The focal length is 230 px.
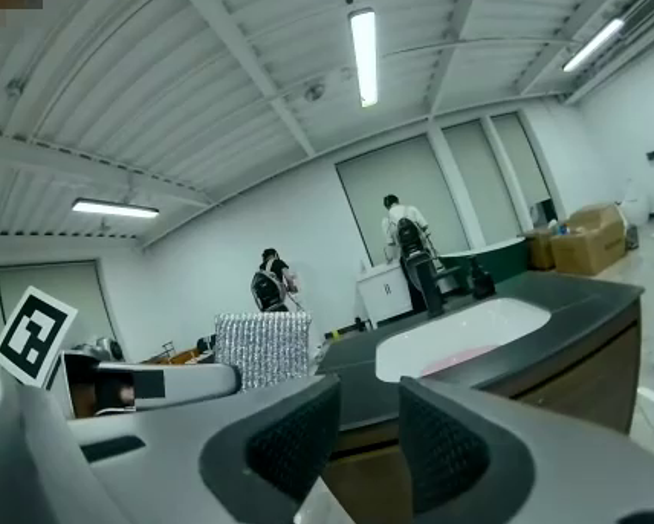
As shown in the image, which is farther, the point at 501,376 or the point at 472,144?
the point at 472,144

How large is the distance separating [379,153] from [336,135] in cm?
71.6

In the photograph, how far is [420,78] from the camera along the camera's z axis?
2.26m

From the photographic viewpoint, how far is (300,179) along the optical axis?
3.49 meters

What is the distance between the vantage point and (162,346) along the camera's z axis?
12.915ft

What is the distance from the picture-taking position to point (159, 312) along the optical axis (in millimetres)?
4024

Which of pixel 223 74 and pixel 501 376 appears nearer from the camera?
pixel 501 376

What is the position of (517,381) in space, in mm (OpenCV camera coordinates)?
(310, 201, 280)

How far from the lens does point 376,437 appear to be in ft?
1.09

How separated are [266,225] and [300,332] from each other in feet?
11.72

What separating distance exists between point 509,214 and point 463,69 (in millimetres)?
2194

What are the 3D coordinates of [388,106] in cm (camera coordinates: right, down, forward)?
(77.9, -214.0, 275.0)

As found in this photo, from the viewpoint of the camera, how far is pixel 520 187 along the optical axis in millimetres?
2793

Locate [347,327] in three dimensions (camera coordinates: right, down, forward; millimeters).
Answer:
(294, 980, 3364)

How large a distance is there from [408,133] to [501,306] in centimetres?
340.7

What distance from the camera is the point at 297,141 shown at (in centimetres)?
304.4

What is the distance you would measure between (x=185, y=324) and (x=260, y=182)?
285.9 cm

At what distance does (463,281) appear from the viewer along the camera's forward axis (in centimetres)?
261.0

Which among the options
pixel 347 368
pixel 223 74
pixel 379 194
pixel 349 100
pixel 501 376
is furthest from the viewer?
pixel 379 194

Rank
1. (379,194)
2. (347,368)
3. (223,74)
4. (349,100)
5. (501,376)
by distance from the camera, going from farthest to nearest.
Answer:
(379,194) > (349,100) > (223,74) > (347,368) > (501,376)

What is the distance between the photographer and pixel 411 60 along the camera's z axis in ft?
6.37

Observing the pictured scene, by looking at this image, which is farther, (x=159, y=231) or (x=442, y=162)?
(x=159, y=231)

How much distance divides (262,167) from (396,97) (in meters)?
2.14
